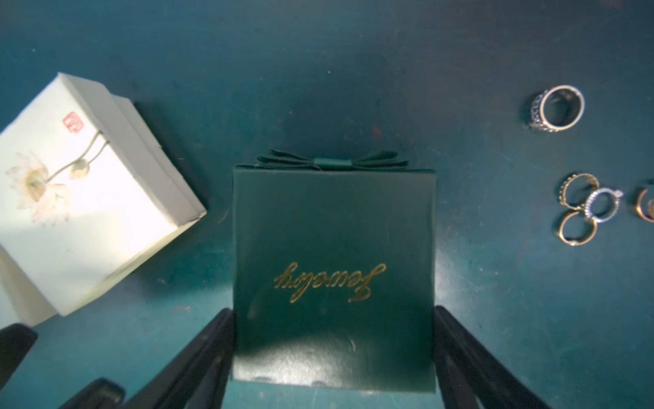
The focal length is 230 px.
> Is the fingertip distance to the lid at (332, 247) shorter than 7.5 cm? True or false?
True.
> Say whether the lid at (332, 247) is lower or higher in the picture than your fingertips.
Higher.
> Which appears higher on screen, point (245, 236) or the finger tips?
Point (245, 236).
